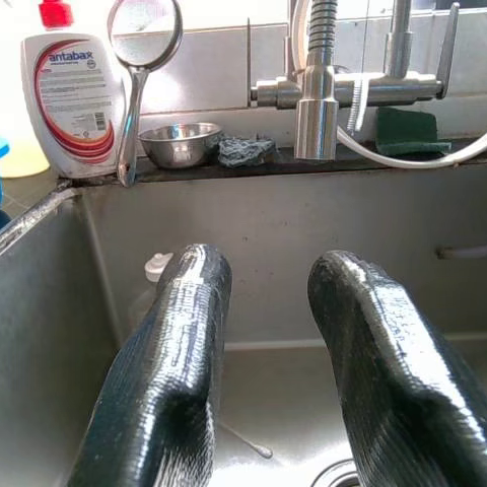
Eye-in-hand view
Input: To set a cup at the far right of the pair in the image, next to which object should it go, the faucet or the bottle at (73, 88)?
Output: The faucet.
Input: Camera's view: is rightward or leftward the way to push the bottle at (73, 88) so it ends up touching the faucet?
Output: Rightward.
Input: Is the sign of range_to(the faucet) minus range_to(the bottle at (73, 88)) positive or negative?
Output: Negative.
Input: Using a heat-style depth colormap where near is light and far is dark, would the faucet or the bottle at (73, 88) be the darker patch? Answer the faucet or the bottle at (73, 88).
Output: The bottle.
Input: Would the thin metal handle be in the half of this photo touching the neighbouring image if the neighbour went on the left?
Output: Yes.
